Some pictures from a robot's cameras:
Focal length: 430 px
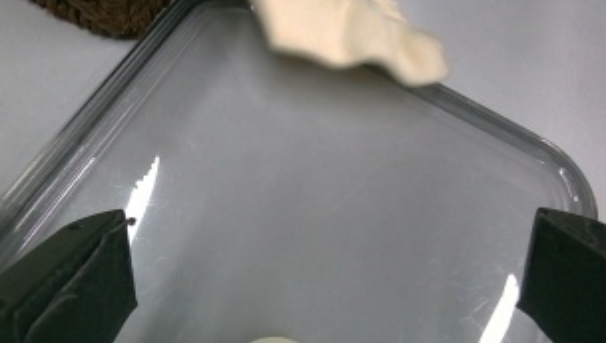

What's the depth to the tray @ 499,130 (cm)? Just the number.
20.5
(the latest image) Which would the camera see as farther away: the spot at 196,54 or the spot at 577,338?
spot at 196,54
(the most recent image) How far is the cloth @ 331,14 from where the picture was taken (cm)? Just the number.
17.7
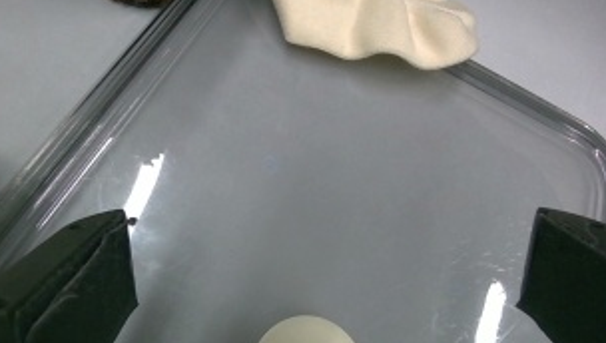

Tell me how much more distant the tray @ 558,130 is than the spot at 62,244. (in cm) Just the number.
12.8
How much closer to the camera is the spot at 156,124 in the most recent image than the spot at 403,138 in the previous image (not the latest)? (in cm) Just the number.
4.1
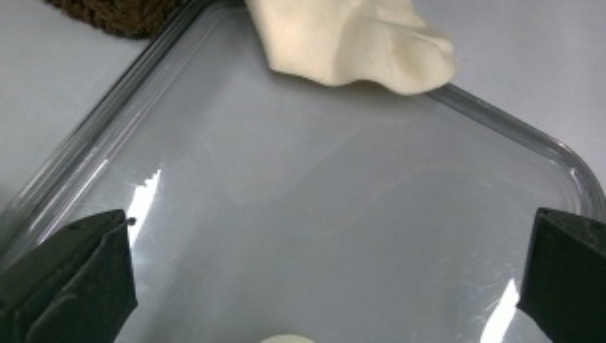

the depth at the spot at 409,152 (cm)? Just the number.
18.6
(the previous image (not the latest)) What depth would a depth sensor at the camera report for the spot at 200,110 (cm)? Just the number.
15.5
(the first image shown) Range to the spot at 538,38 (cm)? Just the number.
24.8
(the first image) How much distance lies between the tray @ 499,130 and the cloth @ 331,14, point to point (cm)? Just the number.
9.5
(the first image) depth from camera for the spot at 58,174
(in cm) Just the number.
14.1
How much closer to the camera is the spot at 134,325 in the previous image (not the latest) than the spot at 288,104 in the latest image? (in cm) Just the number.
6.1
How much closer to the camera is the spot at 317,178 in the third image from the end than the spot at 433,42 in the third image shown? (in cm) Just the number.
2.5
